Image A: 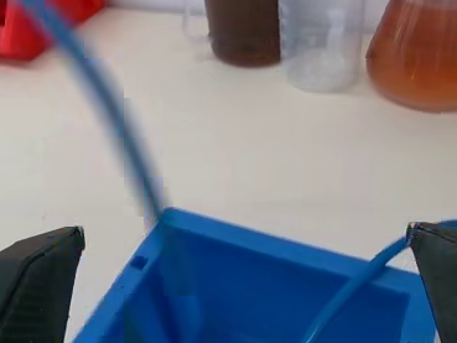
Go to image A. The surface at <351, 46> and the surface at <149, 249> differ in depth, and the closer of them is the surface at <149, 249>.
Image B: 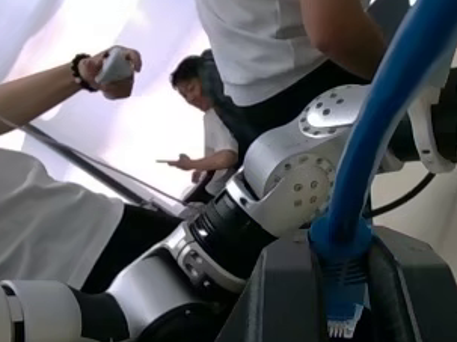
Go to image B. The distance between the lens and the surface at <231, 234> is 37.0cm.
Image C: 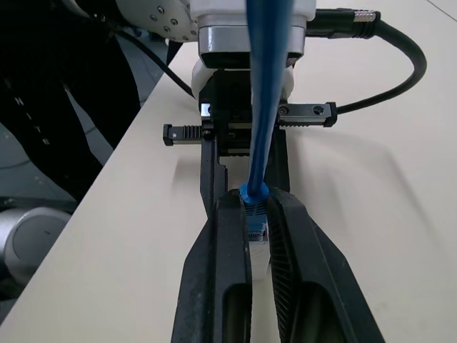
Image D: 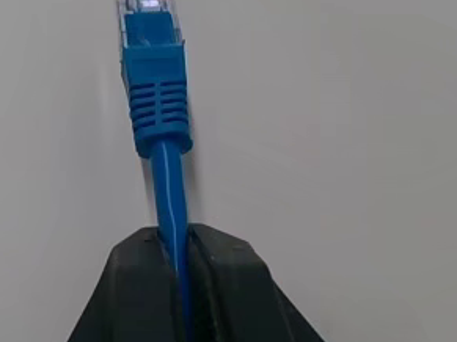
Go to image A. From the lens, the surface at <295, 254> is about 20.0cm away.
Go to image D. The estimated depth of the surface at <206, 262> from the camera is 8.1cm.
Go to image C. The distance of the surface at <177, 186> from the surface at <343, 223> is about 11.0cm.
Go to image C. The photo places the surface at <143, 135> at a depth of 23.7cm.
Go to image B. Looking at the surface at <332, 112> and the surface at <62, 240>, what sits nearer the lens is the surface at <332, 112>.
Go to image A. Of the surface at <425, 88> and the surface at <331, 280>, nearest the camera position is the surface at <331, 280>.
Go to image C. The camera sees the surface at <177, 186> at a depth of 19.6cm.
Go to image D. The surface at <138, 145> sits 10.9cm from the camera.
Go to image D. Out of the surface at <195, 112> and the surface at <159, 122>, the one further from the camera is the surface at <195, 112>.
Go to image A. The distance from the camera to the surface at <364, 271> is 18.5cm.
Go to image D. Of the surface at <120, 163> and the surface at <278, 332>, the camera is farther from the surface at <120, 163>.
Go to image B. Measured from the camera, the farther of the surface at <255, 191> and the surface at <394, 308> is the surface at <255, 191>.
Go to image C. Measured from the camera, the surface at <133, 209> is 18.4cm away.
